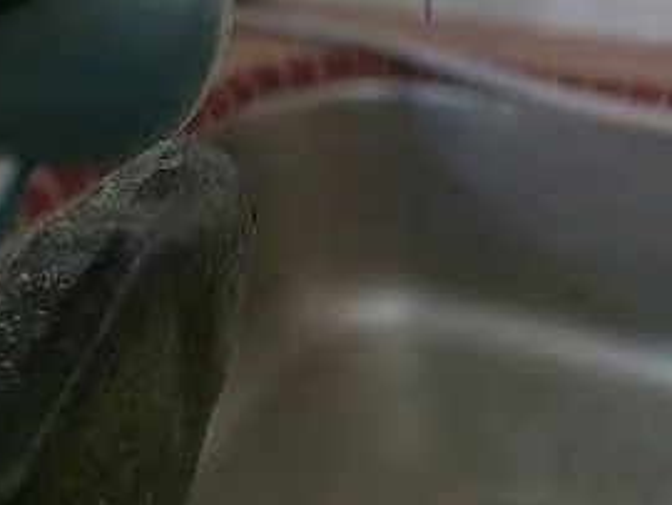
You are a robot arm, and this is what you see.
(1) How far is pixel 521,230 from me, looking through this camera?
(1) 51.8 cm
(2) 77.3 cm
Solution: (1)
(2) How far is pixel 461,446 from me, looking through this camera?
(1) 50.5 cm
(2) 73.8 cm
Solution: (1)
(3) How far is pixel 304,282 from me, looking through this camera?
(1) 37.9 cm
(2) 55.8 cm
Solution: (2)
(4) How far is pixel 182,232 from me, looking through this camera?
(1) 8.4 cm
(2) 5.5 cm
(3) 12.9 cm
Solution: (1)
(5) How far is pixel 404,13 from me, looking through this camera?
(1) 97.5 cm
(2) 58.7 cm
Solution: (2)
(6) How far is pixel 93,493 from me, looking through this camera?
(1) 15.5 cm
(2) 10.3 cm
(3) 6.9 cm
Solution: (3)
